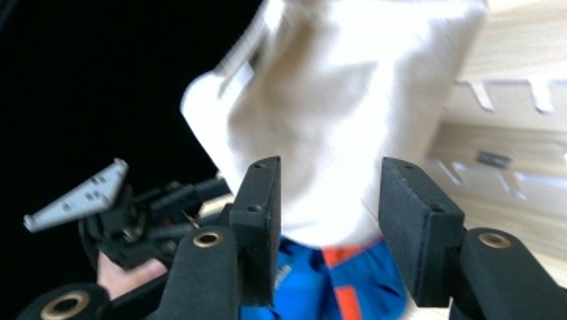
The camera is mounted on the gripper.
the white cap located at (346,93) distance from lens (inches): 6.6
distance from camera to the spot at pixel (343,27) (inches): 6.4
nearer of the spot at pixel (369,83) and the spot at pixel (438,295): spot at pixel (438,295)
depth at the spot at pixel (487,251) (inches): 2.5
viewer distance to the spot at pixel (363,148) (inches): 6.8
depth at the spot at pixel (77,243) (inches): 44.1
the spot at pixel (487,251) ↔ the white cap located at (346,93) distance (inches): 4.6
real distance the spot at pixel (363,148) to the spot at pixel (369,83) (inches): 1.3
